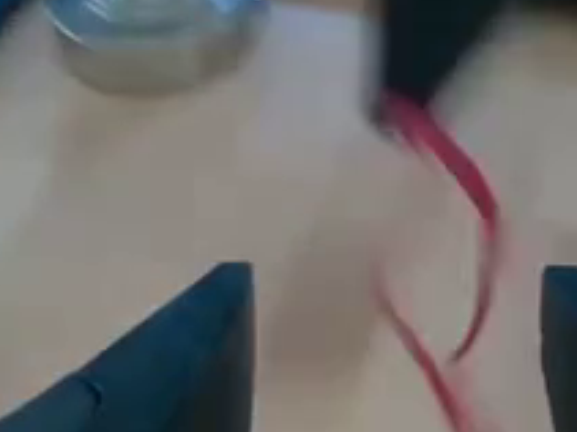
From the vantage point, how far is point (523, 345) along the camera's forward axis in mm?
373

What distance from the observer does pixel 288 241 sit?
423mm

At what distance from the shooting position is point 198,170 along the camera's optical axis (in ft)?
1.516

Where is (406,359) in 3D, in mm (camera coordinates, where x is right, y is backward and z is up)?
(49, -374, -59)

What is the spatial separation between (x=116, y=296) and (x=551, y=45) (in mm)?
287

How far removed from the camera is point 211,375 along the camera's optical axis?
8.1cm

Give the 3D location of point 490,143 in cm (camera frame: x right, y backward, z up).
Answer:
(10.5, -45.8, 3.8)

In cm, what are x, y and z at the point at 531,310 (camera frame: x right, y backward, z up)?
(10.5, -38.6, -4.0)

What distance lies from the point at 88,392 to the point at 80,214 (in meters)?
0.385

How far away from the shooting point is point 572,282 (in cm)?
10.0

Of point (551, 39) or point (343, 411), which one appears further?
point (551, 39)

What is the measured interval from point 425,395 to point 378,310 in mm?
46

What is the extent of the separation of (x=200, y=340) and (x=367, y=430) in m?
0.283

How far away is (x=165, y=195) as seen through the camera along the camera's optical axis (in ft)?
1.480

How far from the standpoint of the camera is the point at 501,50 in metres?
0.510

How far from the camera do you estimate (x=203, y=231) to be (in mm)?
433

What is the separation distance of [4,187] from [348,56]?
0.684 ft

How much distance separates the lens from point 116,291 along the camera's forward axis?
41.1cm

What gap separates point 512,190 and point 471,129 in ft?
0.156
